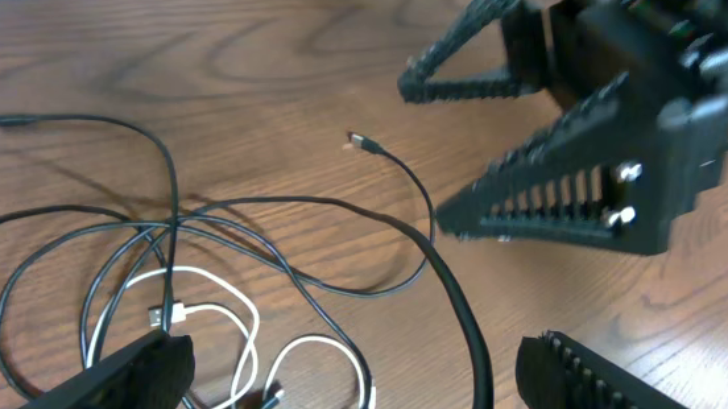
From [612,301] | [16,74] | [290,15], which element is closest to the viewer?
[16,74]

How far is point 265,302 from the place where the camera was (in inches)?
14.76

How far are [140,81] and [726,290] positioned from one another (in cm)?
79.2

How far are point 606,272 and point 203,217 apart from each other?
0.477 meters

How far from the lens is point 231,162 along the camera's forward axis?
15.71 inches

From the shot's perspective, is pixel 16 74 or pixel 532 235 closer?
pixel 532 235

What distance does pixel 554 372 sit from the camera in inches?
3.51

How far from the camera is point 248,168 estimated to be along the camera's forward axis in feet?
1.325

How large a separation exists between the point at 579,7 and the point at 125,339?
0.364 metres

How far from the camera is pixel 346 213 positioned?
428 mm

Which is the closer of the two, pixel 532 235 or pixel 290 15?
pixel 532 235

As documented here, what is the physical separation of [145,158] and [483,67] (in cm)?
41.6

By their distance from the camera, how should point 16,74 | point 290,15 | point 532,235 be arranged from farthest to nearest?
point 290,15
point 16,74
point 532,235

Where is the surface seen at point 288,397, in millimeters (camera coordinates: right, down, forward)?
(-64, 163, 360)

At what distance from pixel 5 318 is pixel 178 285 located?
118 mm

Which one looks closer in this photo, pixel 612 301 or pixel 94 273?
pixel 94 273

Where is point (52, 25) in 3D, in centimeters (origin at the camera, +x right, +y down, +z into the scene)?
(-27.7, -15.9, 37.2)

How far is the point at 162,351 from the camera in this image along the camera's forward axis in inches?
3.57

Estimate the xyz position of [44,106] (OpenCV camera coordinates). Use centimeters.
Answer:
(-26.9, -8.3, 35.2)

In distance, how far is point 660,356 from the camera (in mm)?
529

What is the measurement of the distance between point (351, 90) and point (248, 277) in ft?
0.755

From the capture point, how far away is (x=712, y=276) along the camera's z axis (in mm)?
610

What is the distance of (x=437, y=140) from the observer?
1.628 ft
